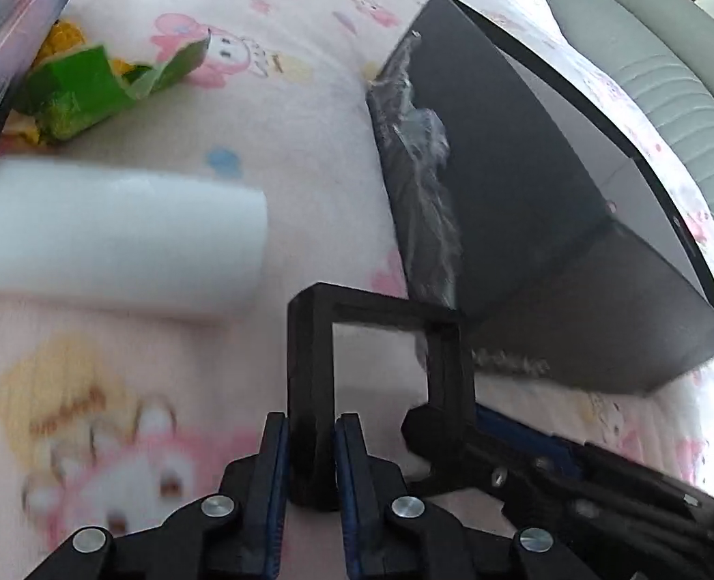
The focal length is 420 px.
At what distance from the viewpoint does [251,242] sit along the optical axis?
113 millimetres

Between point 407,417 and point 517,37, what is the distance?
0.737 metres

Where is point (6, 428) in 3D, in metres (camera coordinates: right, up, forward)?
(-0.091, -0.035, 0.077)

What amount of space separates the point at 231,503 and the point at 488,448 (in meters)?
0.071

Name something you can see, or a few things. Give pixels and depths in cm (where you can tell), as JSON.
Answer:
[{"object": "white roll", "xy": [100, 250], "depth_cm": 9.5}, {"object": "black square frame case", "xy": [311, 394], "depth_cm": 11.4}, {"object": "black DAPHNE box", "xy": [550, 216], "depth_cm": 14.0}, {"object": "green wrapper", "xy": [86, 87], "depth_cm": 10.0}, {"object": "grey sofa", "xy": [707, 100]}]

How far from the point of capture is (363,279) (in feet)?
0.595

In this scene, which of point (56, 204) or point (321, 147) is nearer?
point (56, 204)

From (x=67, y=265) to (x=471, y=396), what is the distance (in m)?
0.140

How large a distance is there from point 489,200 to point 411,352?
0.238ft

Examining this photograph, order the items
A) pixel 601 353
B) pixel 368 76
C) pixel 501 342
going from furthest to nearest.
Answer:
pixel 368 76 > pixel 601 353 > pixel 501 342

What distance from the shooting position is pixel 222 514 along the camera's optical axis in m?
0.070

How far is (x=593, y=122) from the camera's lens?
34.3cm

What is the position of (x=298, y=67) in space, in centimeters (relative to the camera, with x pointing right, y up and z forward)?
(-3.4, 14.3, 24.1)

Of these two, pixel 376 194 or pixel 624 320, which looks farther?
pixel 376 194

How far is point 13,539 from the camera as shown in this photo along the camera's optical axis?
0.207 feet

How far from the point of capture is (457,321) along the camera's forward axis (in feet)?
0.527

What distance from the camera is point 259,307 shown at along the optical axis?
0.146 metres

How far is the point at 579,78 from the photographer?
23.78 inches
